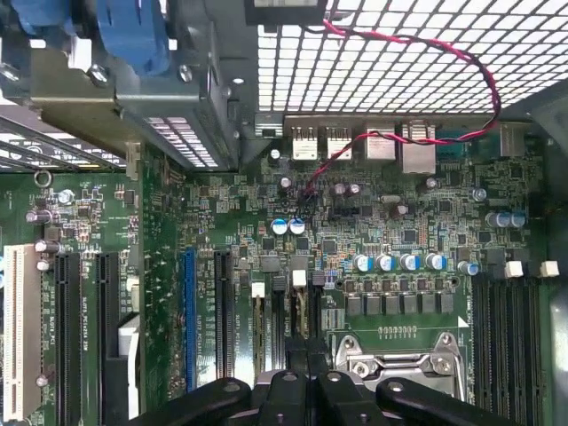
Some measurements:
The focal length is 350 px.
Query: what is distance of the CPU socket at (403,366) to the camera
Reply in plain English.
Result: From where the picture was taken, the CPU socket at (403,366) is about 191 millimeters away.
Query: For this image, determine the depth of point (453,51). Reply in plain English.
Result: From the lens, point (453,51) is about 94 millimeters away.
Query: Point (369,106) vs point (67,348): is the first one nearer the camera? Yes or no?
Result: Yes.
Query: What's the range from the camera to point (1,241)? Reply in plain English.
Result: Point (1,241) is at a depth of 183 millimeters.
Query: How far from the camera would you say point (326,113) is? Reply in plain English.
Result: Along the camera's viewing axis, point (326,113) is 160 millimeters out.
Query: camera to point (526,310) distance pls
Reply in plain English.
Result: The range from the camera to point (526,310) is 197 millimeters.
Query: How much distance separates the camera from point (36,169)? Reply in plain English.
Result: The camera is separated from point (36,169) by 182 millimeters.
